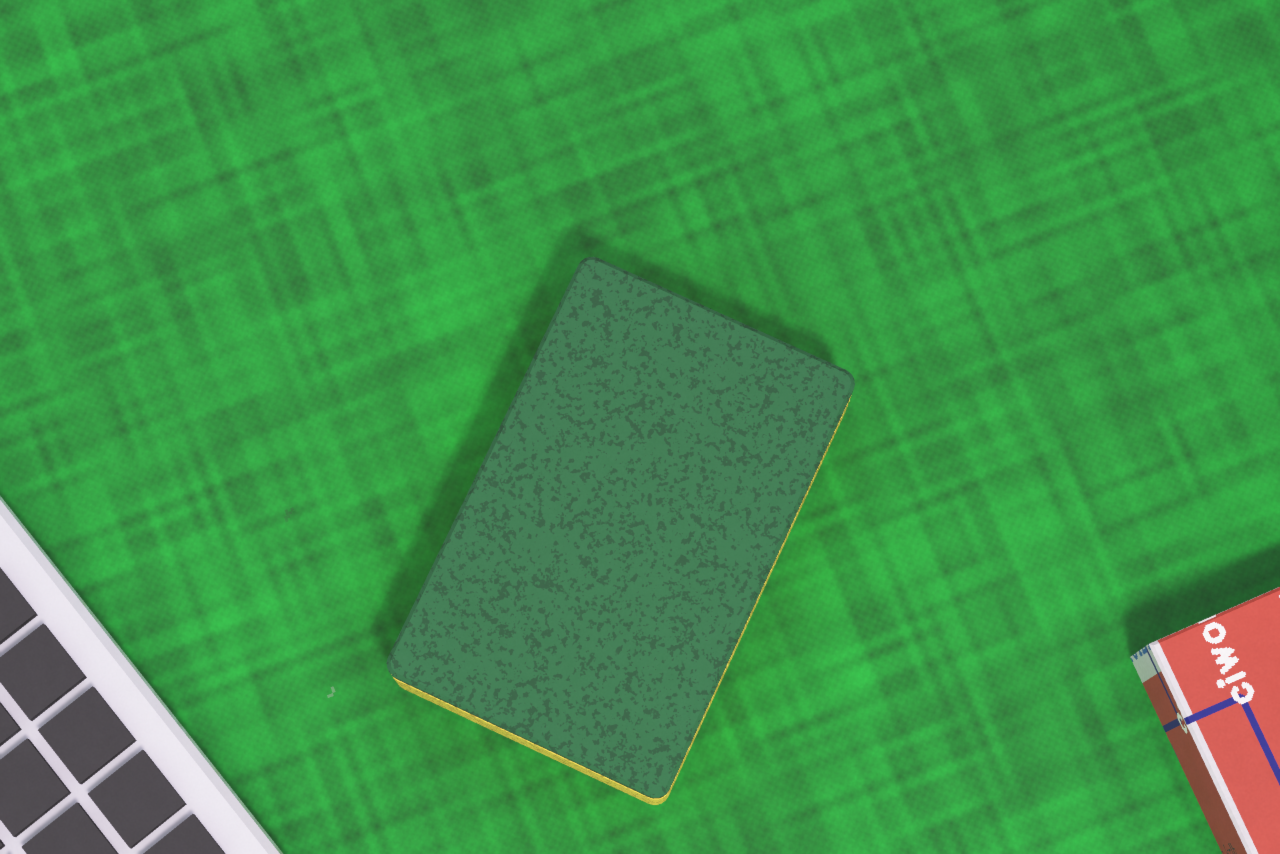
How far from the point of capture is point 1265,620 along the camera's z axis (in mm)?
650

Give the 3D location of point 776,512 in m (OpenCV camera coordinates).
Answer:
(0.032, 0.020, 0.654)

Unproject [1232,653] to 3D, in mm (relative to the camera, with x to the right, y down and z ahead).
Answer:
(136, 52, 649)

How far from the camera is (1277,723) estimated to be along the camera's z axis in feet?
2.12

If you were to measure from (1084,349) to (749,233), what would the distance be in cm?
8.7

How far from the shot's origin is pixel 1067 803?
0.67m

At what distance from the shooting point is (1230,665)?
2.126 feet

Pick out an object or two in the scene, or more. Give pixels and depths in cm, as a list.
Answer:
- sponge (621,530): 65.3 cm

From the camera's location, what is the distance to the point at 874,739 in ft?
2.20

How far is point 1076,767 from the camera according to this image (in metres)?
0.67

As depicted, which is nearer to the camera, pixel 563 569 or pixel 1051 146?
pixel 563 569

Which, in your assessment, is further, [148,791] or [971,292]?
[971,292]

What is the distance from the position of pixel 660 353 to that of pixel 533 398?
0.03 metres

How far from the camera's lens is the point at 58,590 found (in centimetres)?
66.3

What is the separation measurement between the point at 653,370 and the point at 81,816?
6.58 inches

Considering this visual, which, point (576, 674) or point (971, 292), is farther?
point (971, 292)

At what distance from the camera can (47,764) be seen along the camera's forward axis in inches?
25.67

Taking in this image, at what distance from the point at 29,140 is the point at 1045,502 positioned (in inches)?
10.43
